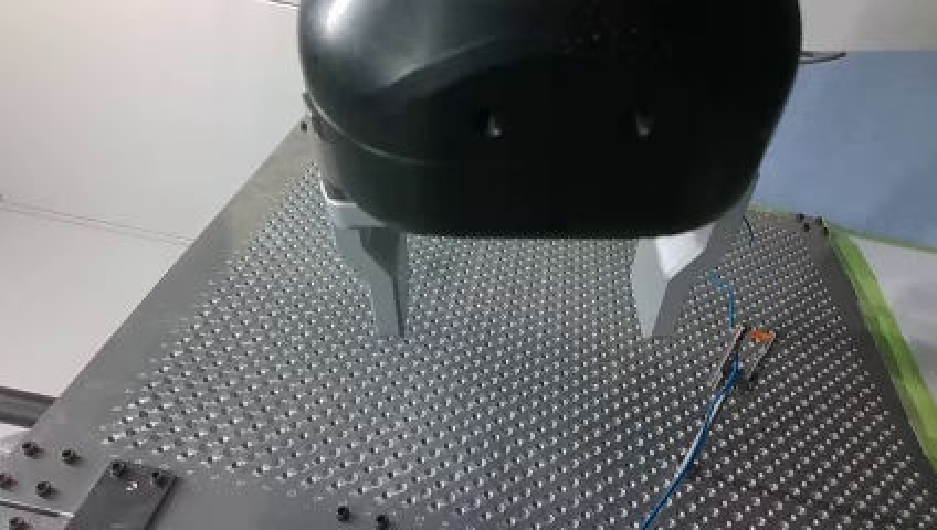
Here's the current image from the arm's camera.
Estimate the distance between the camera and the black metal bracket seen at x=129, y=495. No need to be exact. 490 mm
